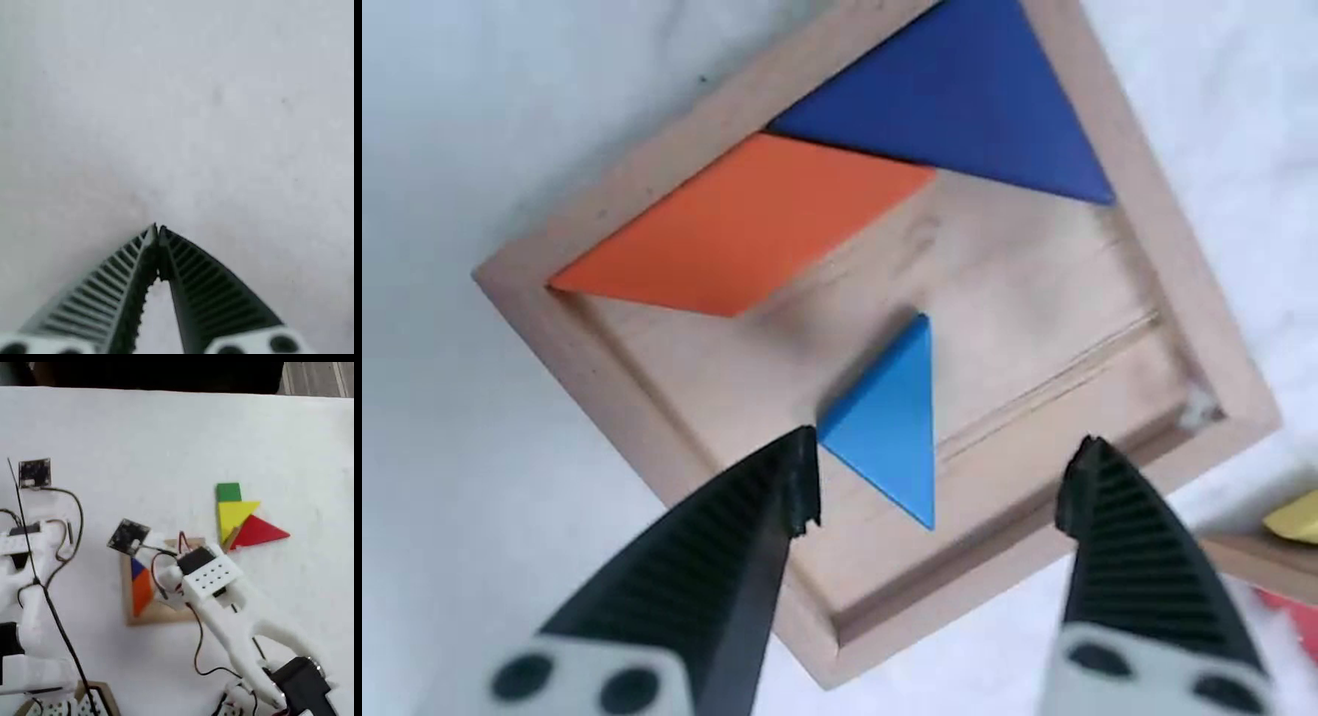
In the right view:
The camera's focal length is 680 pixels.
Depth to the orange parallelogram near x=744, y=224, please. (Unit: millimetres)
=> 132 mm
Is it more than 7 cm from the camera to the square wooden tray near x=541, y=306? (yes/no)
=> yes
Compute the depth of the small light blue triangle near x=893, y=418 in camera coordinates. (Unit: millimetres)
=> 148 mm
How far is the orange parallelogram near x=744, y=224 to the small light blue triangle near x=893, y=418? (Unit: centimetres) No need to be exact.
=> 5 cm
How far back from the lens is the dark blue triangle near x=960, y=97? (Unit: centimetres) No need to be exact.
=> 13 cm
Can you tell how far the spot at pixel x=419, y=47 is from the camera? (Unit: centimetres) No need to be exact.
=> 13 cm
